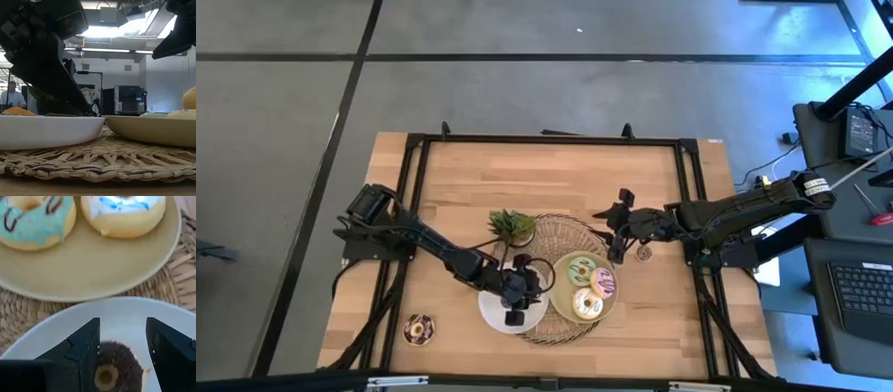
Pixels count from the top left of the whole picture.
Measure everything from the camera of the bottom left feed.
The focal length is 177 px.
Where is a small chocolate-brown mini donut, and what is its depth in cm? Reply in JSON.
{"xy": [115, 369], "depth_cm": 10.9}
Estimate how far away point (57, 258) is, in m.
0.16
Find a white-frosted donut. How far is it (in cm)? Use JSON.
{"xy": [123, 212], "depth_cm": 15.0}
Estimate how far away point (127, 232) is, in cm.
15.9
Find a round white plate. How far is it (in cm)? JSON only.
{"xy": [194, 332], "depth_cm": 12.7}
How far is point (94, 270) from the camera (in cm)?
16.1
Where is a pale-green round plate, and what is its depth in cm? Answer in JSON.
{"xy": [74, 272], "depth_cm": 15.9}
